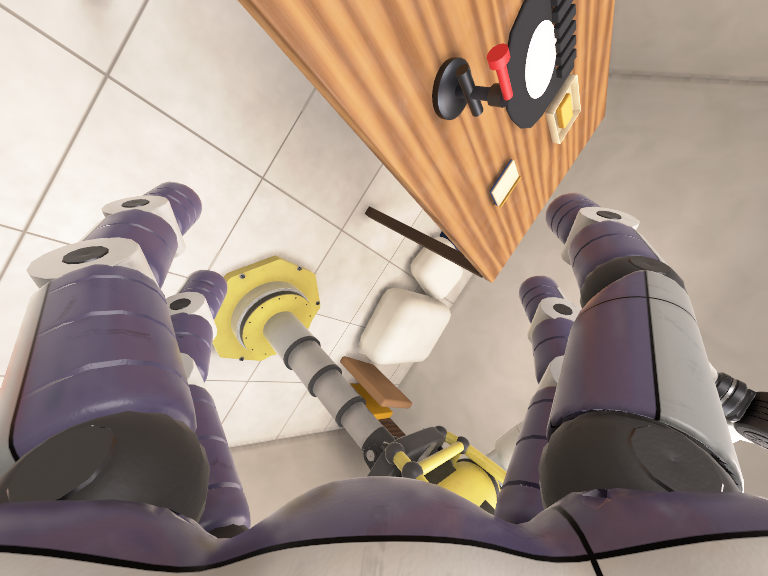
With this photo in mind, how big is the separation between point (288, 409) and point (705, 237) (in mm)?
3191

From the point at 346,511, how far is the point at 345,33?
0.549m

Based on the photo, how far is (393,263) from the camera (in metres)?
2.074

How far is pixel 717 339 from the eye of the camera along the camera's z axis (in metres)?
1.993

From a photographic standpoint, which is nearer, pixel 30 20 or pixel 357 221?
pixel 30 20

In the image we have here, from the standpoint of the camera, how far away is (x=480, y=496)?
2.876ft

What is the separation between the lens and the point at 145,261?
10.8 cm

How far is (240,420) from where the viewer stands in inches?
71.47

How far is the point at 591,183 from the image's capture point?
265.7cm

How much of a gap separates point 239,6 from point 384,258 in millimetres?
1328

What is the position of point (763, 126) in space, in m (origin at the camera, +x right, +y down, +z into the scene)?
(2.709, -1.153, 2.156)

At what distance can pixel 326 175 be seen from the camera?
141.2 cm

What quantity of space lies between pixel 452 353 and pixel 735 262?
208.5cm

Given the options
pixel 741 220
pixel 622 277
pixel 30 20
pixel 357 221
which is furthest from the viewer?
pixel 741 220

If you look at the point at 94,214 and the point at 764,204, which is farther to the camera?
the point at 764,204

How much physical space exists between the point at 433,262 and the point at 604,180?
71.59 inches

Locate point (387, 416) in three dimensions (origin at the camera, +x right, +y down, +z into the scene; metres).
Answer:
(0.027, 1.007, 2.366)

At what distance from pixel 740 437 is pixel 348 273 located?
1583 mm

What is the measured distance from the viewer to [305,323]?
1559mm

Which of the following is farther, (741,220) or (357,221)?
(741,220)

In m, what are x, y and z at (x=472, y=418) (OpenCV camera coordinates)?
(0.778, 1.148, 2.656)

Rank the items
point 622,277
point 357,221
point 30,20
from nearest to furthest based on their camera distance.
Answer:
point 622,277 → point 30,20 → point 357,221

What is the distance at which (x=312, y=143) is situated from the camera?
4.248ft
